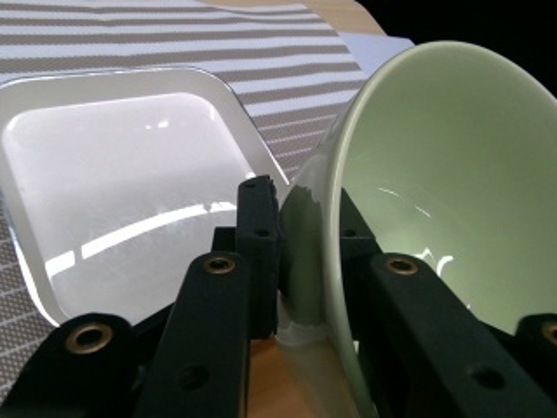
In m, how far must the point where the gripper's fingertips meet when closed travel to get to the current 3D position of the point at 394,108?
0.055

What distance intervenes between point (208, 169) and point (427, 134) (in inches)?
5.40

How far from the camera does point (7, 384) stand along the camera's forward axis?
0.147m

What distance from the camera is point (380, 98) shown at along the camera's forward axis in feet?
0.398

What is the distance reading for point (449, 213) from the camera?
16.1cm

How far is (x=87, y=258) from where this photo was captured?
18.1 centimetres

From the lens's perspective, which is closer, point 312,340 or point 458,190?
point 312,340

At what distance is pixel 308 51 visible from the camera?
354 millimetres

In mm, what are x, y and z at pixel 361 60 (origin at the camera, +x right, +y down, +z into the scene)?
(84, -152, 388)

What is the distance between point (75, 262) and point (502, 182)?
18.8 centimetres

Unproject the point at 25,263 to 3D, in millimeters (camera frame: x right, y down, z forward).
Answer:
(-111, 24, 159)

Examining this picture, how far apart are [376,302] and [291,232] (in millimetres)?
28

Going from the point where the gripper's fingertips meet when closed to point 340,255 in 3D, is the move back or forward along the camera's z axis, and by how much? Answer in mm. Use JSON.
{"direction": "back", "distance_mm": 34}

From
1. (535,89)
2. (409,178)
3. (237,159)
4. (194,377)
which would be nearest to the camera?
(194,377)

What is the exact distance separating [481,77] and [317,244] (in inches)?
3.19

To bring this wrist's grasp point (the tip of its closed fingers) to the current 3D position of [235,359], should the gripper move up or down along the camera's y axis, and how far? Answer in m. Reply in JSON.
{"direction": "down", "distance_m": 0.018}

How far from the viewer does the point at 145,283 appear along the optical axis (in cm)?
18.8

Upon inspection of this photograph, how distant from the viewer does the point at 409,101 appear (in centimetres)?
13.0

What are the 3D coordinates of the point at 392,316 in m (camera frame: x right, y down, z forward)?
(0.018, 0.017, 0.062)

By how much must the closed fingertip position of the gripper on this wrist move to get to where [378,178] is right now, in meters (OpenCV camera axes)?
(0.038, -0.015, 0.054)

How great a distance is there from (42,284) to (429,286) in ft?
0.536

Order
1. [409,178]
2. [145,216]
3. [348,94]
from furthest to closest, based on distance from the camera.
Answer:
[348,94], [145,216], [409,178]

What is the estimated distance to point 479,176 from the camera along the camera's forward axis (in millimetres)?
148

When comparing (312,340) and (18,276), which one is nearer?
(312,340)

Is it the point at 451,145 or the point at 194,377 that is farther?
the point at 451,145

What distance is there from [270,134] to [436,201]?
14.5 cm

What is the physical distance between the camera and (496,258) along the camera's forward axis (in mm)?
149
